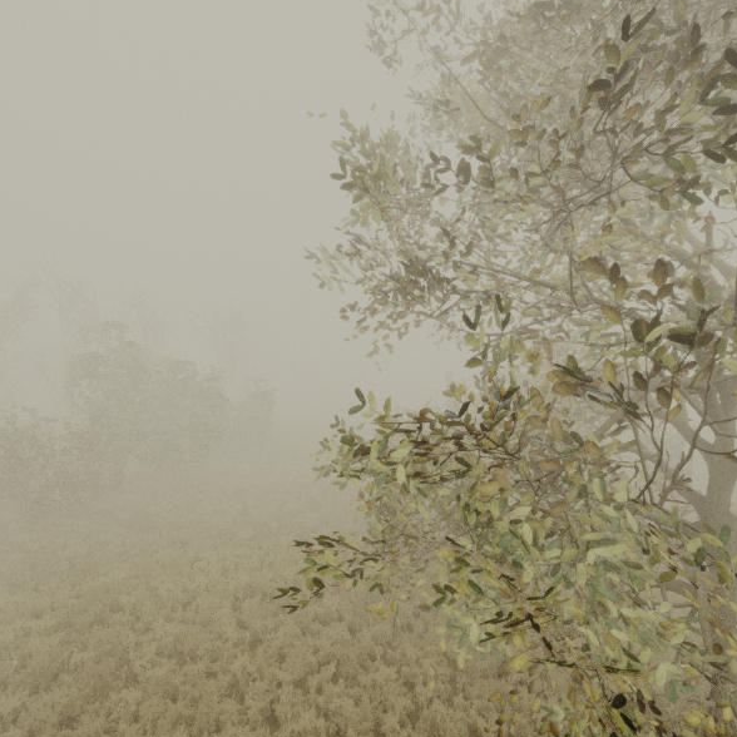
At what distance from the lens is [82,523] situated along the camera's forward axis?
1457 centimetres

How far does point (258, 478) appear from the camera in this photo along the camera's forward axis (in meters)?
19.9

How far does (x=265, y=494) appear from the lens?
1888cm

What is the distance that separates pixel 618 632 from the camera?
3.66 meters

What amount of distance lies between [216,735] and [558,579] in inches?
275

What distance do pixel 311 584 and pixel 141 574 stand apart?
10748 mm

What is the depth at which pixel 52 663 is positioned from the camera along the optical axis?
804 centimetres

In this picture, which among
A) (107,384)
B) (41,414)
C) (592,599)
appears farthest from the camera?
(41,414)

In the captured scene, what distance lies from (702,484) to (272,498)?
23.1 metres

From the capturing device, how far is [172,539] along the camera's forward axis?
1363 cm

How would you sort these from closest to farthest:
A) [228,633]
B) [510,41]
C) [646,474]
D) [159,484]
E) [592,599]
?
1. [592,599]
2. [646,474]
3. [510,41]
4. [228,633]
5. [159,484]

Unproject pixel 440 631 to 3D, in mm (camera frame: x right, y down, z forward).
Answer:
(1191, 4410, 6601)

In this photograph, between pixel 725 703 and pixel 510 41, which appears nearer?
pixel 725 703

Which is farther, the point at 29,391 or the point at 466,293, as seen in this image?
the point at 29,391

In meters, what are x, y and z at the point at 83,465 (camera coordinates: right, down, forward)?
(-11.53, 3.95, 15.77)

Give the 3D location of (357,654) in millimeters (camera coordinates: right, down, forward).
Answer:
(-262, 6534, 8907)

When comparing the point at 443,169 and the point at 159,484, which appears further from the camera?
the point at 159,484

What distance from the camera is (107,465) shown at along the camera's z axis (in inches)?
674

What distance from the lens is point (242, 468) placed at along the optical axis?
73.1 feet

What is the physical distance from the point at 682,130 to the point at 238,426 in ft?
80.5

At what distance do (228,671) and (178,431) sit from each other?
1279 centimetres

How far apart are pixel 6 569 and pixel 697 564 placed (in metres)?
15.7
